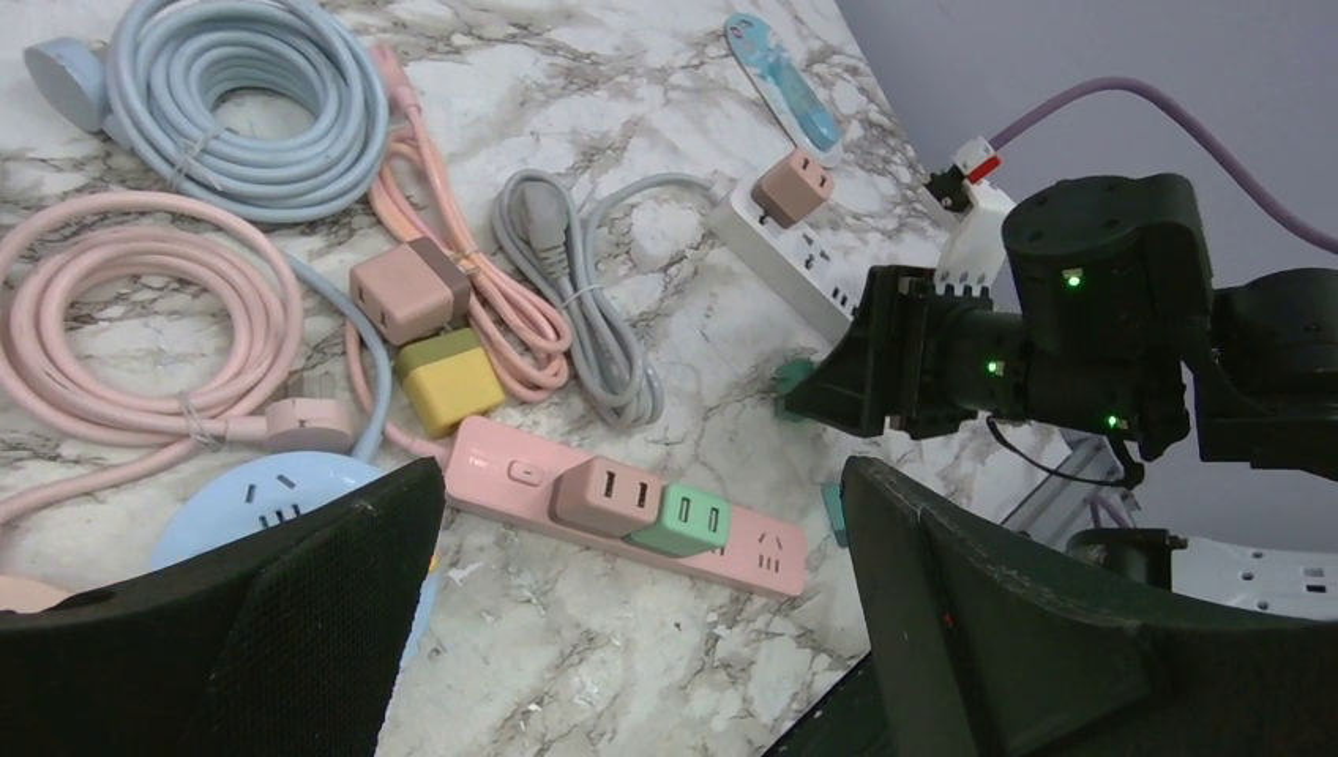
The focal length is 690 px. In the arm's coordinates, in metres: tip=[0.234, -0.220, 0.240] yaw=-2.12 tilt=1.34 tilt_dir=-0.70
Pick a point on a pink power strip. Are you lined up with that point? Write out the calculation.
Pink power strip: pixel (508, 464)
Where the gripper would land if it went straight down: (400, 590)
Offset right in the image ≈ 0.037 m
Offset up in the image ≈ 0.061 m
Image right, in the arm's axes = (cos(yaw), sin(yaw)) = (cos(-2.12), sin(-2.12)) = (-0.522, -0.853)
Image up, in the arm's axes = (-sin(yaw), cos(yaw)) = (0.853, -0.522)
Move = offset right × image right + offset up × image up = 0.037 × (-0.522, -0.853) + 0.061 × (0.853, -0.522) = (0.033, -0.063) m
Target = tip + move = (0.234, -0.220) + (0.033, -0.063) = (0.267, -0.283) m
Length of the move = √(0.033² + (-0.063)²) = 0.071 m
Lined up (within 0.02 m)? 0.071 ≥ 0.02, so no
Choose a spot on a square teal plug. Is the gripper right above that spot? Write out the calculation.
Square teal plug: pixel (690, 529)
Where the gripper would land if it went straight down: (400, 590)
Offset right in the image ≈ 0.116 m
Offset up in the image ≈ 0.029 m
Image right, in the arm's axes = (cos(yaw), sin(yaw)) = (cos(-2.12), sin(-2.12)) = (-0.522, -0.853)
Image up, in the arm's axes = (-sin(yaw), cos(yaw)) = (0.853, -0.522)
Move = offset right × image right + offset up × image up = 0.116 × (-0.522, -0.853) + 0.029 × (0.853, -0.522) = (-0.036, -0.114) m
Target = tip + move = (0.234, -0.220) + (-0.036, -0.114) = (0.198, -0.334) m
Length of the move = √((-0.036)² + (-0.114)²) = 0.120 m
Lined up (within 0.02 m)? 0.120 ≥ 0.02, so no
